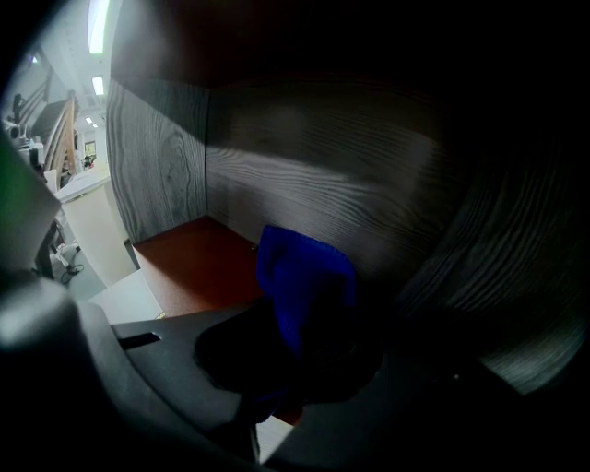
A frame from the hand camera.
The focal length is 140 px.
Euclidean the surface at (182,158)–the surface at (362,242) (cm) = 24.7
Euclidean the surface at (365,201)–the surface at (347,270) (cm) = 5.9
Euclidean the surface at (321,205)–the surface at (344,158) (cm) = 4.6
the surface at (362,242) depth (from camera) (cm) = 12.1
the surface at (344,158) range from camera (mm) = 101
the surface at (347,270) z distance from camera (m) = 0.106
